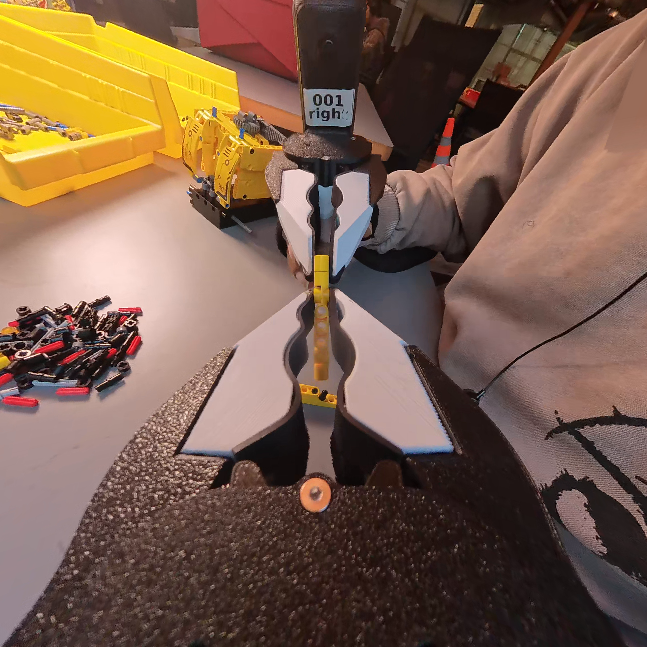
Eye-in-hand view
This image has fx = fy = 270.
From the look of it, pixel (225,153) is 0.28 m from the camera.
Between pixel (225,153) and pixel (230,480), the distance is 0.32 m.
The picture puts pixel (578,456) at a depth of 0.17 m.
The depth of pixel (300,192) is 0.19 m.
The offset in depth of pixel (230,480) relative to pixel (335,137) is -0.17 m.
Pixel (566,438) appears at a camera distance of 0.17 m.
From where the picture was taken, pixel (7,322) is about 0.20 m away.
